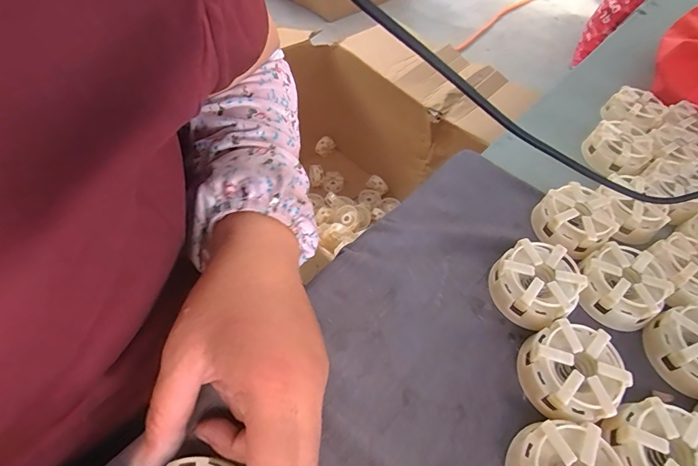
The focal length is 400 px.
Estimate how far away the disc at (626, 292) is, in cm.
32.3
